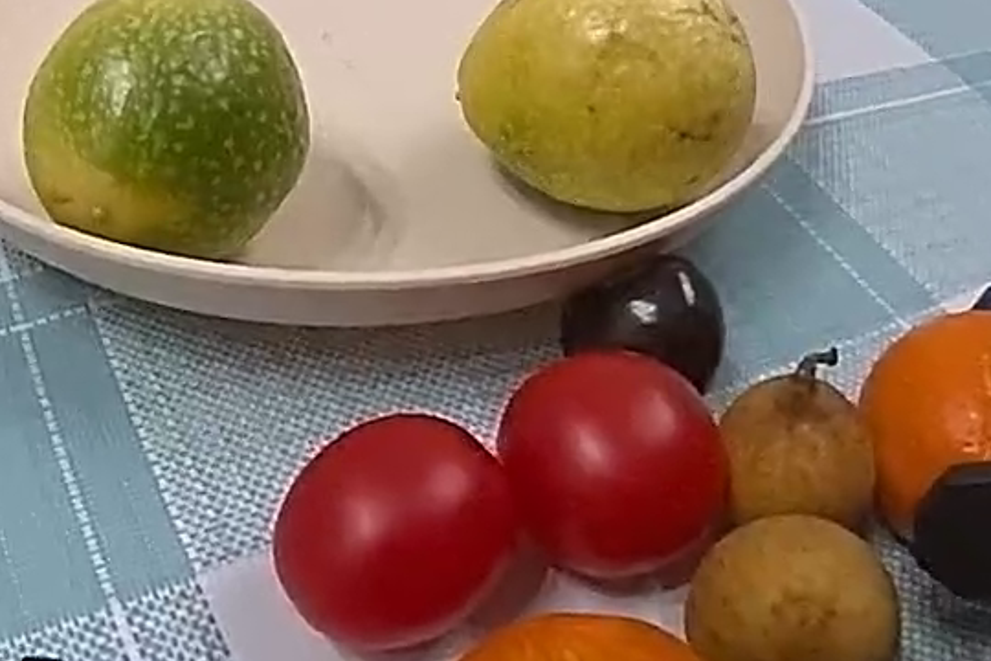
True or false: from the camera, it is false that the small brown fruit at pixel (791, 436) is left of the red tomato at pixel (395, 535)?
true

When shrinking the frame from the right edge only, which survives the crop longest, the red tomato at pixel (395, 535) or the dark purple fruit at pixel (659, 311)?
the red tomato

In photo terms, if a rope tied to the small brown fruit at pixel (791, 436) is pulled rightwards, does the small brown fruit at pixel (791, 436) move away from the centre or toward the centre?
away from the centre

Suppose you tipped the photo onto its side so its top edge faced right. Which of the small brown fruit at pixel (791, 436) or the dark purple fruit at pixel (659, 311) would sit nearer the right edge?
the dark purple fruit

In top-left-origin pixel coordinates, would checking whether the y of the dark purple fruit at pixel (659, 311) exceeds the y of the red tomato at pixel (395, 535) return true?
no

For someone behind the camera facing the same way, is the dark purple fruit at pixel (659, 311) on their left-hand side?
no

